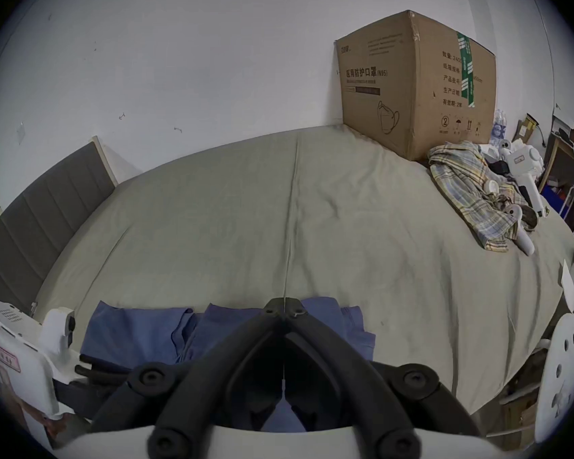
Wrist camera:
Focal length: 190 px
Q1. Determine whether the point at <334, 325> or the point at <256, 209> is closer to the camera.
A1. Comparing how far the point at <334, 325> and the point at <256, 209> are from the camera, the nearer is the point at <334, 325>.

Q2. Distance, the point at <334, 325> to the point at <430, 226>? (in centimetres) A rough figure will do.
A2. The actual distance between the point at <334, 325> and the point at <430, 226> is close to 26 centimetres.

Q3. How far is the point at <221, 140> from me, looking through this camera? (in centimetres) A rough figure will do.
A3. Looking through the camera, the point at <221, 140> is about 95 centimetres away.

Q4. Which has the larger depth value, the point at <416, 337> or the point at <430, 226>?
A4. Of the point at <416, 337> and the point at <430, 226>, the one sitting further away is the point at <430, 226>.

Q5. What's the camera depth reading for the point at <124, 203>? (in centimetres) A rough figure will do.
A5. From the lens, the point at <124, 203> is about 63 centimetres away.

